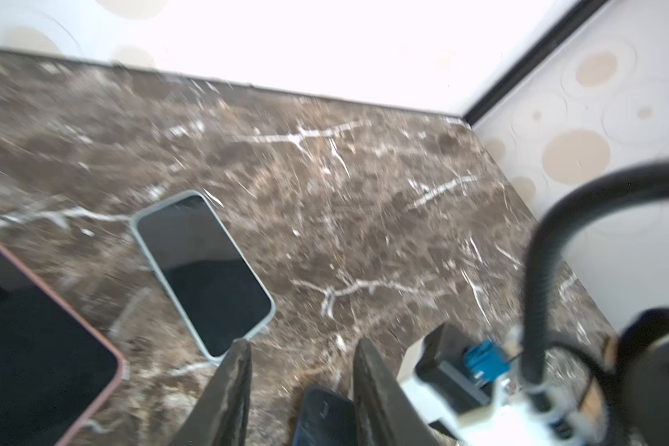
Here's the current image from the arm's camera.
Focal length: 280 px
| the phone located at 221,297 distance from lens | 10 in |
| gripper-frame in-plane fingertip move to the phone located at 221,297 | 3 in to the left, 4 in down |
